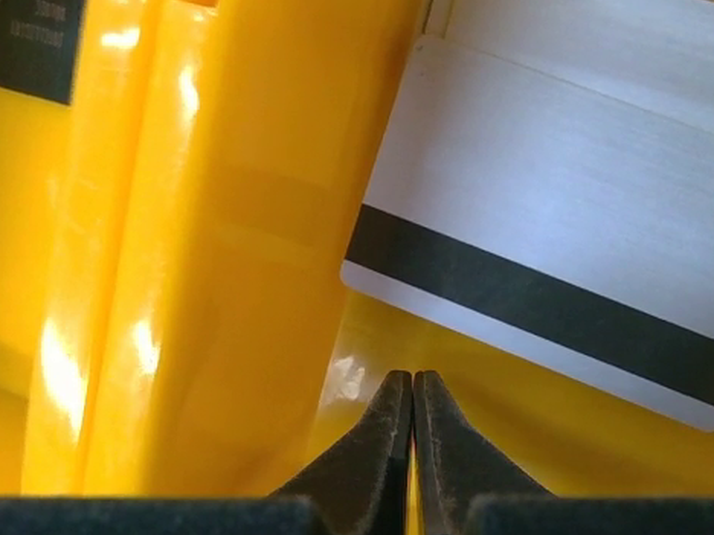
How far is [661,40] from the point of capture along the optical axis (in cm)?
11.8

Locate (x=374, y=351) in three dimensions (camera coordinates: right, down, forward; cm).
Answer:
(0.5, 2.1, 16.2)

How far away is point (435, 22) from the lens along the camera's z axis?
0.131 meters

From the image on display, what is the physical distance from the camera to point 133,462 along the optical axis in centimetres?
9.5

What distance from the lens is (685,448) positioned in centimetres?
14.2

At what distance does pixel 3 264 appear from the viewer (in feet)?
0.632

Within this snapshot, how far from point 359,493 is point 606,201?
7.8 cm

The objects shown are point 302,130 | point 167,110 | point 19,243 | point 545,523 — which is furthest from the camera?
point 19,243

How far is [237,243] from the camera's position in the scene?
10.0 centimetres

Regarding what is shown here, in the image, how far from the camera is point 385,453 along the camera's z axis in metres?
0.093

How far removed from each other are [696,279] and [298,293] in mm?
77

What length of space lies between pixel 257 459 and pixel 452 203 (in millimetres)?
66

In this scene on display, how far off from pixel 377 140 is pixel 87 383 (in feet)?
0.241

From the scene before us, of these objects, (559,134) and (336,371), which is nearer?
(559,134)

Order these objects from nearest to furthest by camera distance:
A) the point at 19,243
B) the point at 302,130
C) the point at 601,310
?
the point at 302,130
the point at 601,310
the point at 19,243

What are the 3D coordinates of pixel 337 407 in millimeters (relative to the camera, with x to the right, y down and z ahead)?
(-5, 36, 167)

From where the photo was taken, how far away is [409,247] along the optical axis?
0.460 feet

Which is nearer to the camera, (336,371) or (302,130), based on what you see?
(302,130)

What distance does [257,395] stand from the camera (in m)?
0.126

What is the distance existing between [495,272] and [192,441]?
2.65 inches

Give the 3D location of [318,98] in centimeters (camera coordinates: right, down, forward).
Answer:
(-0.6, -2.7, 10.8)
